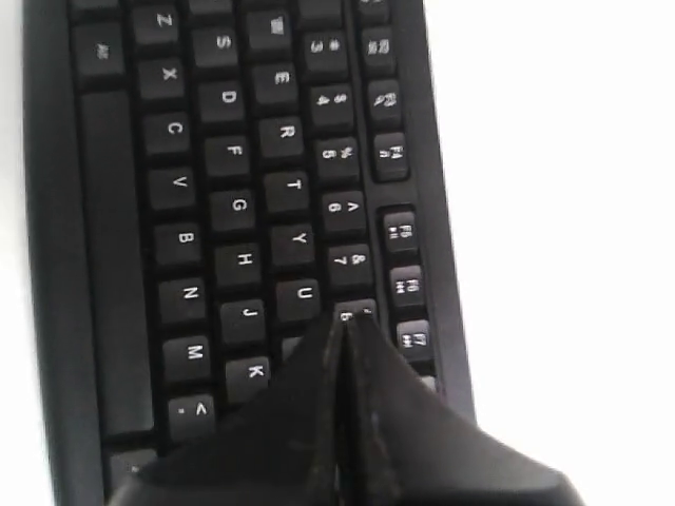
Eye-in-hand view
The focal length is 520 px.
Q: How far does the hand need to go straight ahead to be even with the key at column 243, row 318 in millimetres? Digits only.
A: 49
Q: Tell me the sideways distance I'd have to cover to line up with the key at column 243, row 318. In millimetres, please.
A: left 32
